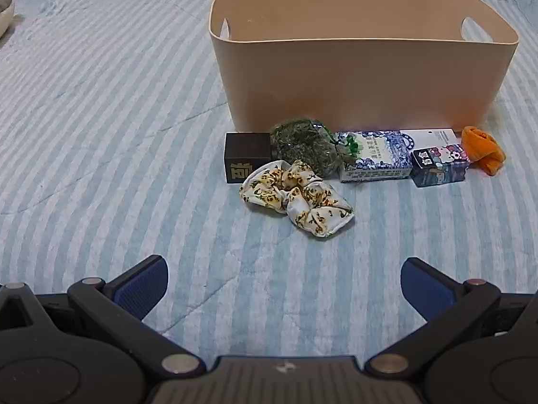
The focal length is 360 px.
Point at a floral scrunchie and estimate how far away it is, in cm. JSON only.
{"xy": [296, 196], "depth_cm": 27.1}
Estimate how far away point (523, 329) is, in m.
0.061
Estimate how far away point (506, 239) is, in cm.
26.3
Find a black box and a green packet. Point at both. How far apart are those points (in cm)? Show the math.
Black box: pixel (246, 157), depth ≈ 28.9 cm
Green packet: pixel (307, 144), depth ≈ 29.2 cm
Difference across the image ≈ 5.1 cm
Depth difference = 29.2 − 28.9 = 0.3 cm
Straight-line distance = √(difference across the image² + depth difference²) = √(5.1² + 0.3²) = 5.1 cm
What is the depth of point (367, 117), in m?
0.308
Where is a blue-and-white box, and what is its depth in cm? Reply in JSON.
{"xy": [375, 154], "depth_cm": 29.8}
